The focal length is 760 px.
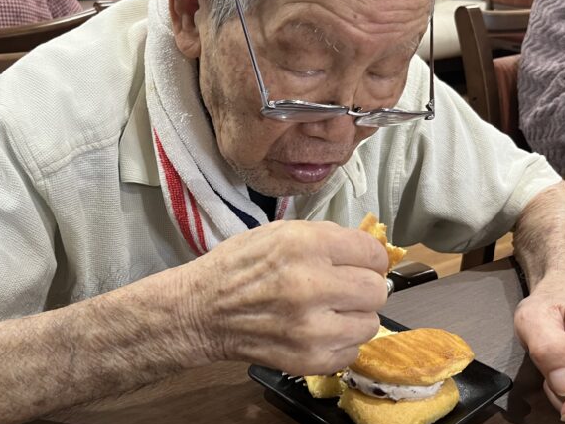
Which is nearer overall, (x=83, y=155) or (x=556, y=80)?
(x=83, y=155)

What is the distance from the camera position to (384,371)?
762 millimetres

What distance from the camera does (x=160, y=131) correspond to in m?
1.01

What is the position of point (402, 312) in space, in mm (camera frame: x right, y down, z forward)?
(157, 131, 1010)

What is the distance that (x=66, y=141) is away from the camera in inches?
38.0

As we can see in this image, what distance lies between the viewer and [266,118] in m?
0.91

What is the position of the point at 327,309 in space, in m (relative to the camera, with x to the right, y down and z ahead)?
(0.04, 0.09, 0.72)

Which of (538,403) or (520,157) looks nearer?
(538,403)

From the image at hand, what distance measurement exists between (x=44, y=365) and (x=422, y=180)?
0.78m

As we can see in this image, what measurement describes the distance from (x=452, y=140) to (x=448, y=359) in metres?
0.62

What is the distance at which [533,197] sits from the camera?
1349mm

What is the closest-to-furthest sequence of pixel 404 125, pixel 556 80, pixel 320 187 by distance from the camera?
pixel 320 187
pixel 404 125
pixel 556 80

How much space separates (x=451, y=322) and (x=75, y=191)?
516mm

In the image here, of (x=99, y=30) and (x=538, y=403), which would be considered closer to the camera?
(x=538, y=403)

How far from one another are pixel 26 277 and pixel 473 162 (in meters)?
0.79

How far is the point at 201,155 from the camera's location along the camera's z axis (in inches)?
40.3

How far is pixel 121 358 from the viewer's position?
2.50ft

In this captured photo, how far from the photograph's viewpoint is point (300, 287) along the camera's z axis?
27.9 inches

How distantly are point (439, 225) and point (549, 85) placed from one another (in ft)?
2.36

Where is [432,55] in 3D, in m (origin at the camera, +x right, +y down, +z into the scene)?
(0.23, -0.24, 1.16)

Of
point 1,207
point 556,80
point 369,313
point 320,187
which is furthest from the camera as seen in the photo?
point 556,80

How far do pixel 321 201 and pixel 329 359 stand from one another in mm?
472

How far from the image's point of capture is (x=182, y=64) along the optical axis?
3.30 ft
